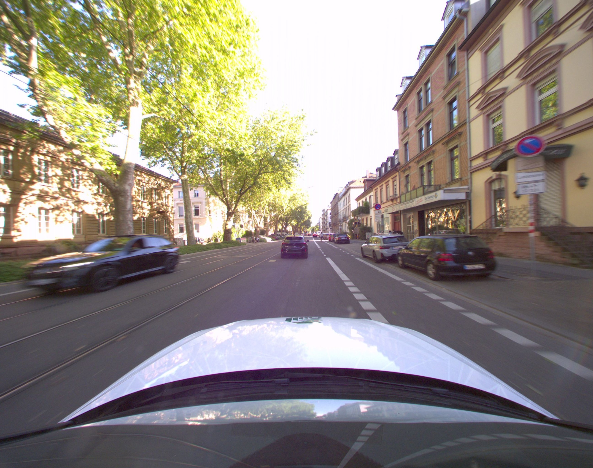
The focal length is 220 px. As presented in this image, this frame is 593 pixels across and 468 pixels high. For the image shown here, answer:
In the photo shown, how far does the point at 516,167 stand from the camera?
6476 millimetres

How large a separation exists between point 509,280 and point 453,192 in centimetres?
901

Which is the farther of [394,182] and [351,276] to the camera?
[394,182]

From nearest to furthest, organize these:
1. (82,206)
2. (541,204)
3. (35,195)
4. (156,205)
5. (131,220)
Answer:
(541,204)
(131,220)
(35,195)
(82,206)
(156,205)

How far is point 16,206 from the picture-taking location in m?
17.3

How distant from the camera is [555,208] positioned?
9.10 meters

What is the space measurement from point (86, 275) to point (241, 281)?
180 inches

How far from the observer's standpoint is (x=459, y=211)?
2046cm

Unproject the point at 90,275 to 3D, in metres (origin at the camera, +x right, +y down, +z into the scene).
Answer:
(-6.20, 1.24, 6.56)

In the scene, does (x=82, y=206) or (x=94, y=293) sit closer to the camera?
(x=94, y=293)

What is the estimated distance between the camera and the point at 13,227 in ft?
56.4

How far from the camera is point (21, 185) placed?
17476 millimetres

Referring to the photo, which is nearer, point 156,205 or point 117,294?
point 117,294

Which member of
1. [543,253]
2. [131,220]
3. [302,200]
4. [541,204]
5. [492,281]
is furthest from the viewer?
[302,200]

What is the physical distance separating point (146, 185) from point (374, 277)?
3328 cm

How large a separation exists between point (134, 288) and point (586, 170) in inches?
608

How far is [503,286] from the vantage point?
18.7 ft

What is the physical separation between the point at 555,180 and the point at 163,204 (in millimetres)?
38039

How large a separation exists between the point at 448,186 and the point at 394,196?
34.3 feet

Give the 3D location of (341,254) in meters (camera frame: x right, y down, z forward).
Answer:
(3.03, 1.59, 16.46)

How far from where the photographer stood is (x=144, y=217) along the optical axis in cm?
2988

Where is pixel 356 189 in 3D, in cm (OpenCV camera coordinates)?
(1324, -1002, 5242)

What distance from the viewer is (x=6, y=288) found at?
674 cm
